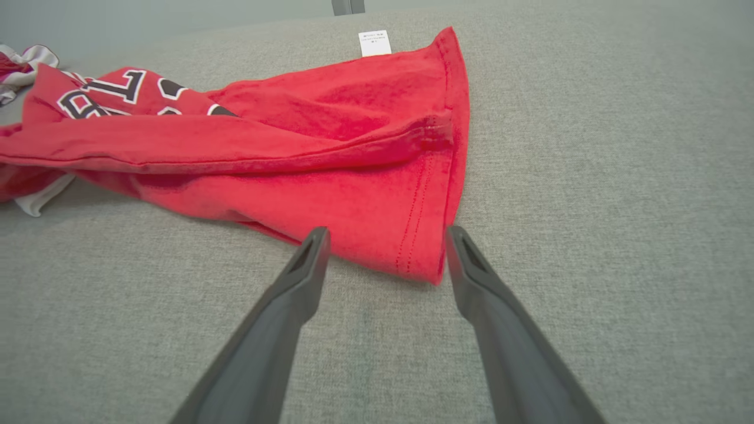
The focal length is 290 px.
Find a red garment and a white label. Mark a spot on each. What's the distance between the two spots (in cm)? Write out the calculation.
Red garment: at (333, 152), depth ≈ 16.8 cm
White label: at (375, 43), depth ≈ 25.9 cm
Gap in the image plane ≈ 11.9 cm
Depth gap = 25.9 - 16.8 = 9.1 cm
Total distance = √(gap in the image plane² + depth gap²) = √(11.9² + 9.1²) = 15.0 cm
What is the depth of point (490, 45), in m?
0.26
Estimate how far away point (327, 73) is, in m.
0.24
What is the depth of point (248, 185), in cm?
16.9
